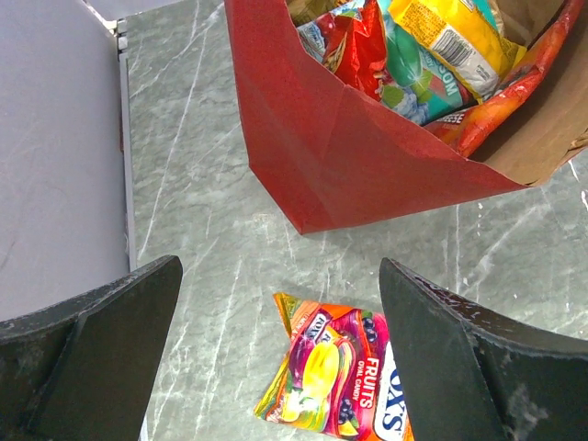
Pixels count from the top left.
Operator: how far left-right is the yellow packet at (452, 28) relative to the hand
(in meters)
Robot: Right: 0.120 meters.
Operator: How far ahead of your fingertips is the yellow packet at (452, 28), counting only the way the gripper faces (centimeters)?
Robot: 21.5 centimeters.
